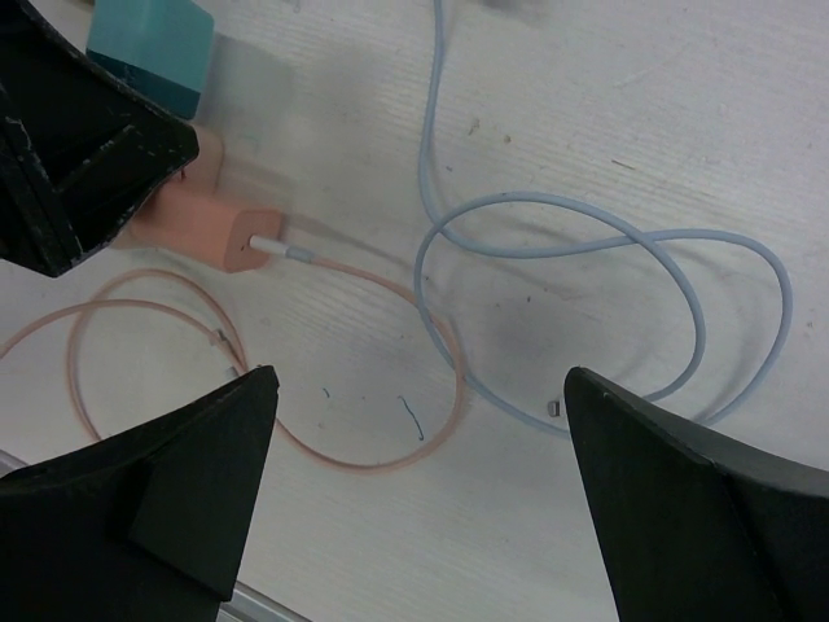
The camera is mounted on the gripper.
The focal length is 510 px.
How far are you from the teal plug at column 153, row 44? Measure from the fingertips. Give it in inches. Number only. 6.3
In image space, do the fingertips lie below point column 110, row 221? yes
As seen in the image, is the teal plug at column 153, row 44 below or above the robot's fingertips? above
